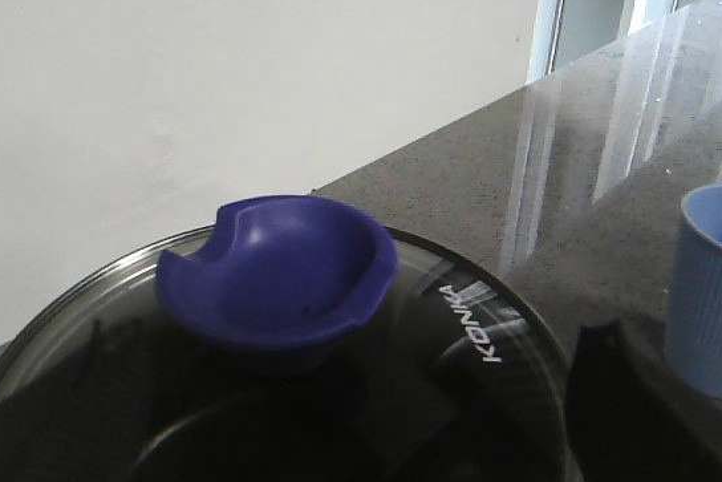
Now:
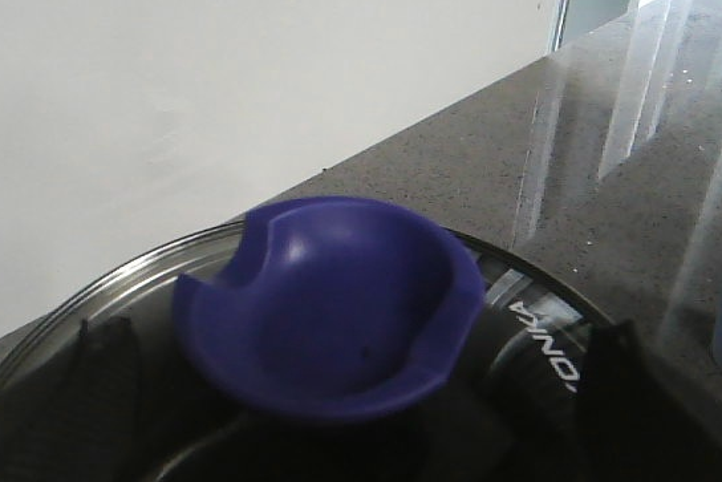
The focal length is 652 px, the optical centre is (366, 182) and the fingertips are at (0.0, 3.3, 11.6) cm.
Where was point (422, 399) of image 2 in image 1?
[340, 335]
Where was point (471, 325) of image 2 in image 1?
[387, 289]
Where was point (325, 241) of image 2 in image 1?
[281, 229]
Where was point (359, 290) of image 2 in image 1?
[304, 266]
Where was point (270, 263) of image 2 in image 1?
[236, 245]
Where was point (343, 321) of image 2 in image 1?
[289, 288]
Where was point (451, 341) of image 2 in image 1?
[370, 299]
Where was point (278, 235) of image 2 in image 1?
[242, 224]
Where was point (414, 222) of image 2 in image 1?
[351, 215]
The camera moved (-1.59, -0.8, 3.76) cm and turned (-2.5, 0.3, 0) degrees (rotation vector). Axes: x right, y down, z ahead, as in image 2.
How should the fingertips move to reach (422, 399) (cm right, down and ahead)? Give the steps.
Match in image 1: (340, 335)
Lens distortion: small
Without the rotation = (340, 335) rotated by (2.5, -0.3, 0) degrees = (337, 305)
Shift in y = 305 - 399 = -94 px
Pixels from centre = 305 - 182 = 123 px
Depth = (focal length * move down - pixels from centre * move ahead) / shift = (652 * (-0.8) - 123 * 3.76) / (-94) = (-521.6 - 462.48) / (-94) = -984.08 / (-94) = 10.5 cm
Right of the camera = (x - centre x) * depth / focal length = (422 - 366) * 10.5 / 652 = 0.9 cm
Down from the camera = (y - centre y) * depth / focal length = (399 - 182) * 10.5 / 652 = 3.5 cm
Offset = (right, down, depth) - fingertips = (0.9, 3.5, 10.5) - (0.0, 3.3, 11.6) = (0.9, 0.2, -1.1) cm
Between the fingers? yes
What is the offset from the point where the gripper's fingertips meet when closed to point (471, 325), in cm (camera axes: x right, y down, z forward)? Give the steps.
Match in image 1: (387, 289)
Lens distortion: small
Without the rotation = (387, 289) rotated by (2.5, -0.3, 0) degrees = (383, 260)
Shift in x = 383 - 471 = -88 px
Pixels from centre = 383 - 366 = 17 px
Depth = (focal length * move right - pixels from centre * move ahead) / shift = (652 * (-1.59) - 17 * 3.76) / (-88) = (-1036.68 - 63.92) / (-88) = -1100.6 / (-88) = 12.5 cm
Right of the camera = (x - centre x) * depth / focal length = (471 - 366) * 12.5 / 652 = 2.0 cm
Down from the camera = (y - centre y) * depth / focal length = (325 - 182) * 12.5 / 652 = 2.7 cm
Offset = (right, down, depth) - fingertips = (2.0, 2.7, 12.5) - (0.0, 3.3, 11.6) = (2.0, -0.6, 0.9) cm
Between the fingers? maybe
